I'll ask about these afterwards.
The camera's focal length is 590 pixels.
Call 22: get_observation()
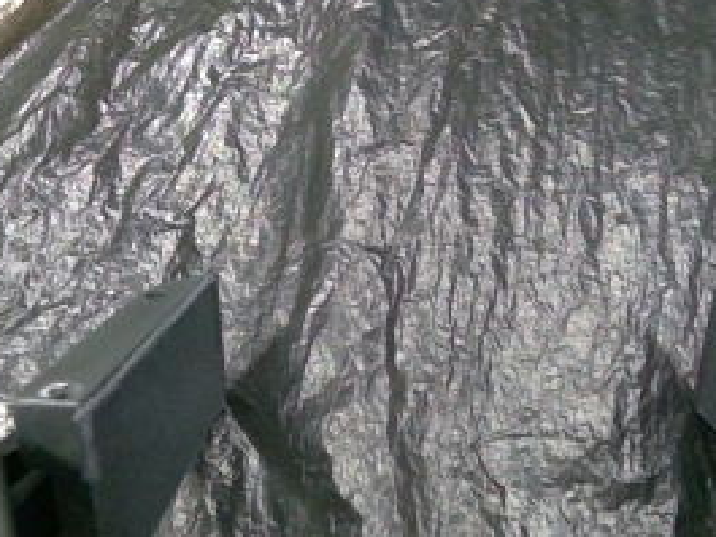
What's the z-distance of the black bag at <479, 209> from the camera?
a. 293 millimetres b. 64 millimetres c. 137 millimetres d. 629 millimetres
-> c.
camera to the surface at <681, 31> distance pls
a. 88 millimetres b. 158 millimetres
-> b.
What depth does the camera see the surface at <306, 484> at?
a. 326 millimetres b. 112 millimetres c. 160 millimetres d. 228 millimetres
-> b.
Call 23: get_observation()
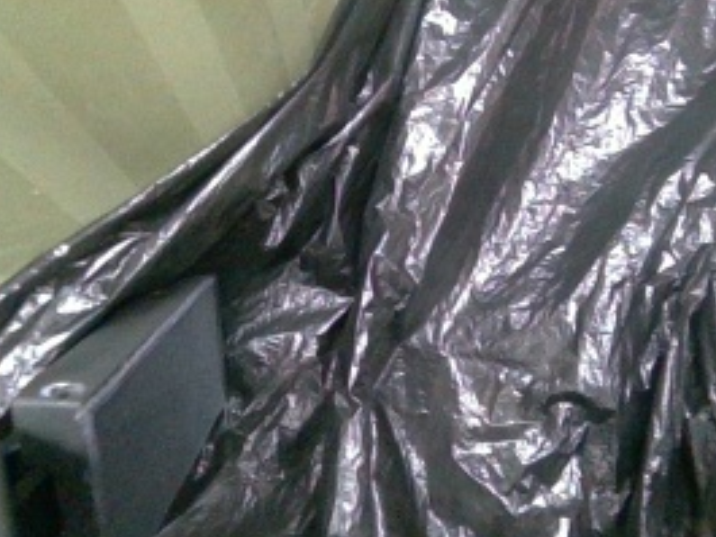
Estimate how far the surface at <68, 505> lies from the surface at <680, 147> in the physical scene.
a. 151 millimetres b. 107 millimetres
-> a.
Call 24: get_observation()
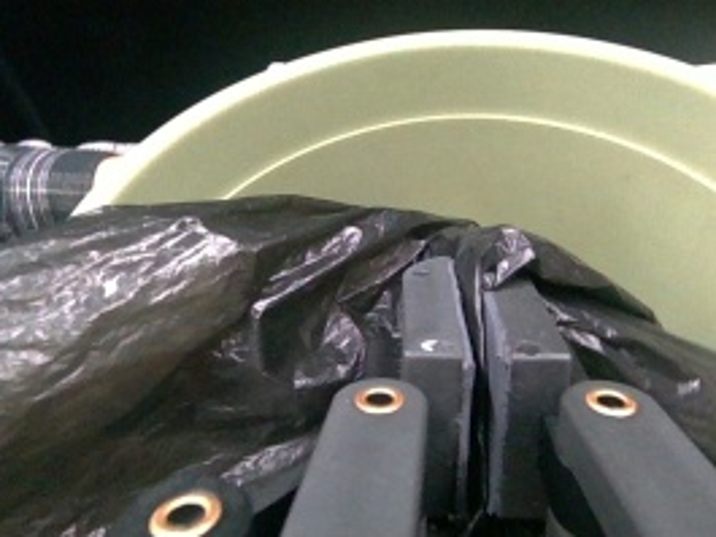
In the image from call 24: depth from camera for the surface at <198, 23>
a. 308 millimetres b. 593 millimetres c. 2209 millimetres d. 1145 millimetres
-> d.
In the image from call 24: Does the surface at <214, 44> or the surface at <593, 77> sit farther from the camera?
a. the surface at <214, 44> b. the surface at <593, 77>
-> a.
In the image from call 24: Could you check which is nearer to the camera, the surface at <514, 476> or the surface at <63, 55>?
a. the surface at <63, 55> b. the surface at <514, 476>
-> b.
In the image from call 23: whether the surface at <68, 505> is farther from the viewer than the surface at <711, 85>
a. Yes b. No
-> b.
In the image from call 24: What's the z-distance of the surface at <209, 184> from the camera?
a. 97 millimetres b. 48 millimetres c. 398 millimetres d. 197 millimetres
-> d.
